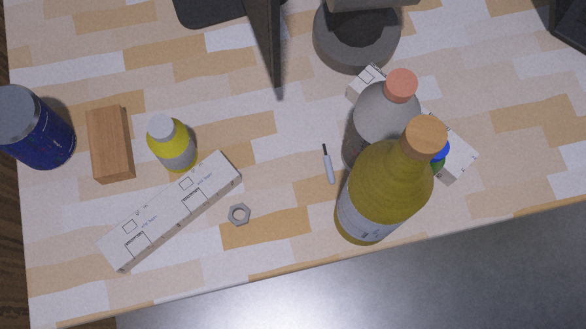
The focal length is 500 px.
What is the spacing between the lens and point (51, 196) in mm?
644

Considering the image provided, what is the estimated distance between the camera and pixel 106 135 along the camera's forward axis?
0.635m

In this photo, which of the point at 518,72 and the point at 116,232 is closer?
the point at 116,232

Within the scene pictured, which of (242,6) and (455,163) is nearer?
(455,163)

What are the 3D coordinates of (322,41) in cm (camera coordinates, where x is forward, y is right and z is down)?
(67.7, 4.0, -16.7)

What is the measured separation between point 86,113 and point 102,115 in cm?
2.1

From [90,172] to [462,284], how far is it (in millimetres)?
1231

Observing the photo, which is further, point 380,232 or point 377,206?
point 380,232

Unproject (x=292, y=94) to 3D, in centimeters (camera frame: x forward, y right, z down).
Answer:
(69.1, 0.0, -9.7)

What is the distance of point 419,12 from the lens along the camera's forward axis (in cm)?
73.4

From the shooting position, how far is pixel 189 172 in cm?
61.7

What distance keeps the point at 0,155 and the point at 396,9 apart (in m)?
0.826

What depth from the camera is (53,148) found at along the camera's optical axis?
24.09 inches

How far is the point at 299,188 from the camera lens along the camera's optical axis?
0.652 m

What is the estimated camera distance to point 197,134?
0.672 m

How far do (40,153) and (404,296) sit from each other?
1196mm

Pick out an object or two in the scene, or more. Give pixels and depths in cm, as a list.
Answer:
- nut (236,208): 63.2 cm
- block (110,144): 63.2 cm
- bottle (171,143): 57.6 cm
- can (33,130): 56.0 cm

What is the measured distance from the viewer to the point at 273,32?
0.453m
